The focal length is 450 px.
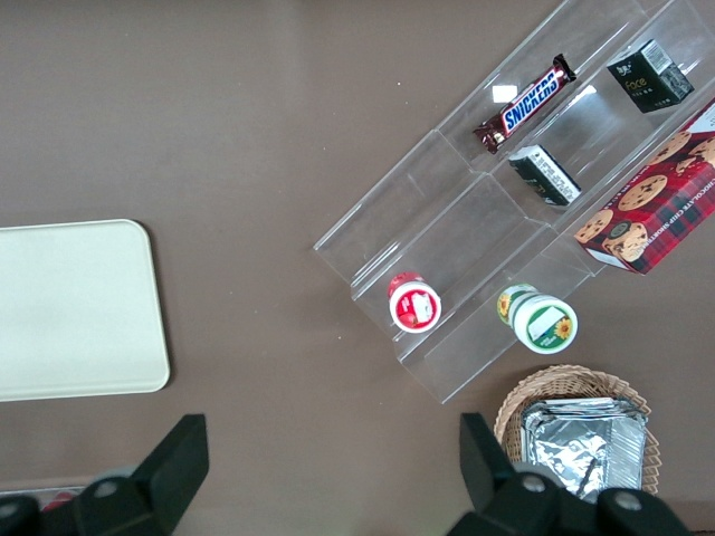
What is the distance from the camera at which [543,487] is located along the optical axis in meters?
0.10

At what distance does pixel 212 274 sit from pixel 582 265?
50.2cm

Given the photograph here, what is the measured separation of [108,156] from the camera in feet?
1.99

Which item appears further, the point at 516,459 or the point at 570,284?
the point at 516,459

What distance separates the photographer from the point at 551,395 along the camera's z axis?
63.1 centimetres

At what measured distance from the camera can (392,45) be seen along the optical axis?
0.57 m

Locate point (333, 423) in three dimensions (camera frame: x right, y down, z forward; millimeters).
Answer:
(-46, 238, 663)

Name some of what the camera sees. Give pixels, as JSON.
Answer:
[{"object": "cream tray", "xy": [67, 307]}]

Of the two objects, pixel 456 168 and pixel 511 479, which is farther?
pixel 456 168

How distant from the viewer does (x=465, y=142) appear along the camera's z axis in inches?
23.17

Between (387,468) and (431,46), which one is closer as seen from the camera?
(431,46)

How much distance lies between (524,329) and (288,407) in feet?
1.32

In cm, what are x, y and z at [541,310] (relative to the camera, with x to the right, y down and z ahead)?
(15.2, 4.0, 38.1)

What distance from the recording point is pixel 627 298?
0.62 metres

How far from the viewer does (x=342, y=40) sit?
0.57 meters

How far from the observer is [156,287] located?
634 millimetres

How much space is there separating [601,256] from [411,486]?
44.1 cm

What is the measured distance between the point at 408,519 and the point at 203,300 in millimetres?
454
